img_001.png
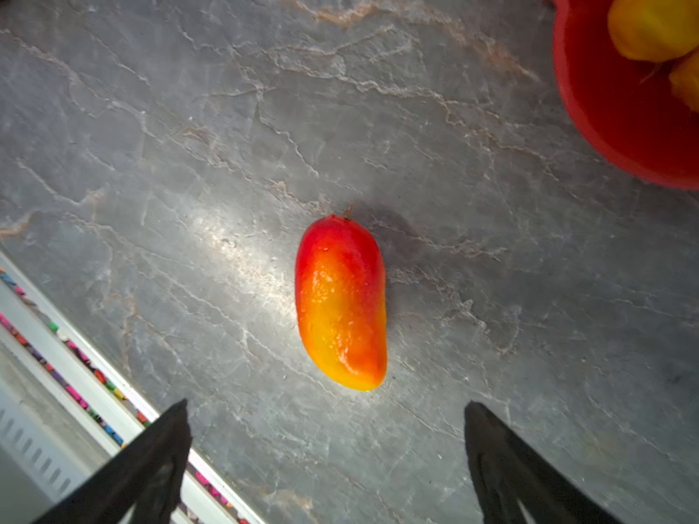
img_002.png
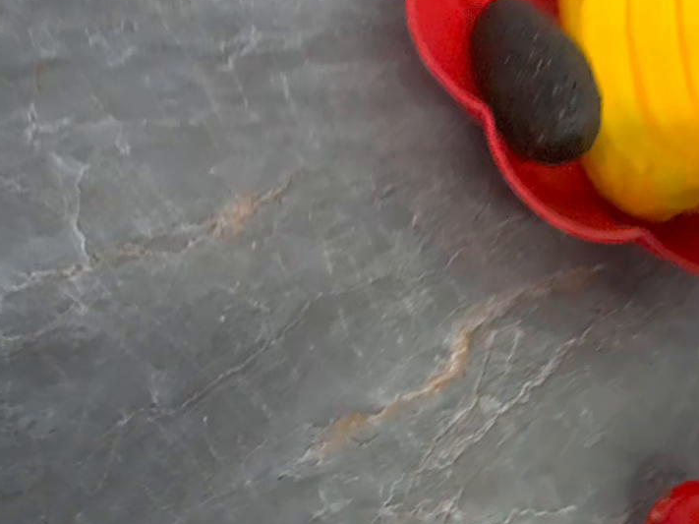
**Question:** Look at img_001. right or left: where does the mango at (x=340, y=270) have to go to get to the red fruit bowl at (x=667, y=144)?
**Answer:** right

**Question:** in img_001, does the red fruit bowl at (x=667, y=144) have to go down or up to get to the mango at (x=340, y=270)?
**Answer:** down

